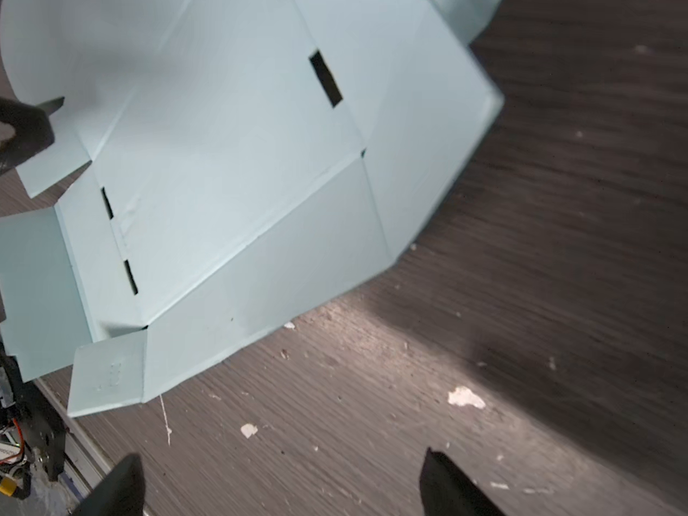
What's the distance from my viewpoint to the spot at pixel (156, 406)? Looks like 208 millimetres.
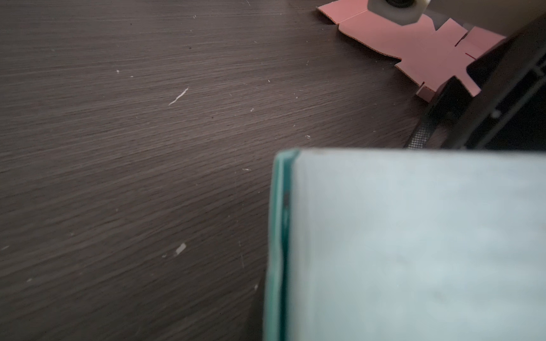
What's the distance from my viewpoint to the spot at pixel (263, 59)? Looks like 221 millimetres.
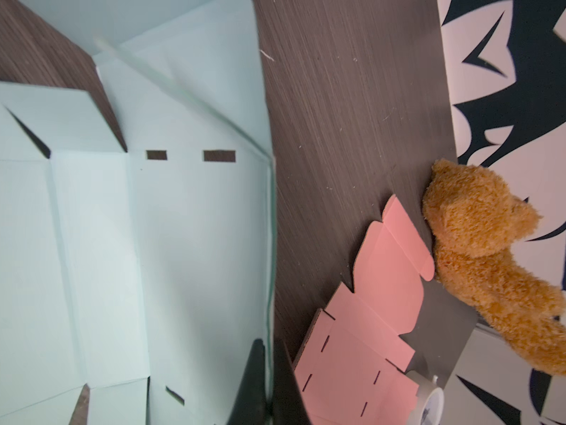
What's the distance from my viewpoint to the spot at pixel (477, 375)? Looks like 576 millimetres.
